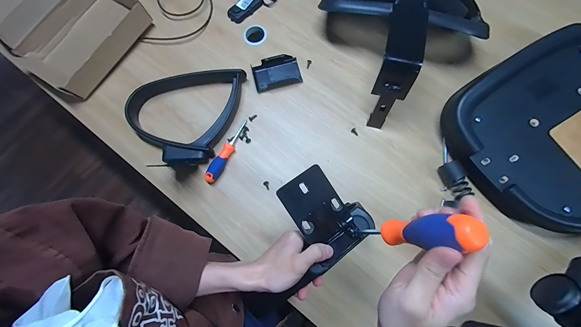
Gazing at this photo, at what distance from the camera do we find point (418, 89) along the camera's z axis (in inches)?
29.10

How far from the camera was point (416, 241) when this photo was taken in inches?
9.62

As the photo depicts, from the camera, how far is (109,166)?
158.8 cm

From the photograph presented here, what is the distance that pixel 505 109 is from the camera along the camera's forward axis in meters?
0.609

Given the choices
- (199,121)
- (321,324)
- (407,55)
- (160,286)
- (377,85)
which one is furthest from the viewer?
(199,121)

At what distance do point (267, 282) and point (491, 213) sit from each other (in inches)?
23.68

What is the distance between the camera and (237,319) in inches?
15.70

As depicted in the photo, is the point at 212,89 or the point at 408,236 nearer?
the point at 408,236

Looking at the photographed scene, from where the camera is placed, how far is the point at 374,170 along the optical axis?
2.197ft

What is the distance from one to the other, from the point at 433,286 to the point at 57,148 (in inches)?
81.88

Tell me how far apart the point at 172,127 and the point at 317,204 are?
0.537 m

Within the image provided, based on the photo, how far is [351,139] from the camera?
68.4 cm

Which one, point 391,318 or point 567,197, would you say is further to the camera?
point 567,197

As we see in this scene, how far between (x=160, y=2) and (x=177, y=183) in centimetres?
58.7

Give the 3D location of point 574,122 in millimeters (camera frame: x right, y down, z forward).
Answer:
(637, -92, 592)

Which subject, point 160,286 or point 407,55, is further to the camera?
point 407,55

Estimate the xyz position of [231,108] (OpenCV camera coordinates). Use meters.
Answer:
(-0.156, -0.145, 0.696)

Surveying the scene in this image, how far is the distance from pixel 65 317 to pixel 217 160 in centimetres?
48.8

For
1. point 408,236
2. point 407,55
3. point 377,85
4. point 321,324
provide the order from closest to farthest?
1. point 408,236
2. point 407,55
3. point 377,85
4. point 321,324

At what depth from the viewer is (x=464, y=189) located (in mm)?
617

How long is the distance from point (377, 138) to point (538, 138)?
0.344m

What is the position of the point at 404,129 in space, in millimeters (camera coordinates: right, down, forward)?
(303, -91, 702)

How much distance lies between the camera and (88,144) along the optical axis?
1577 millimetres
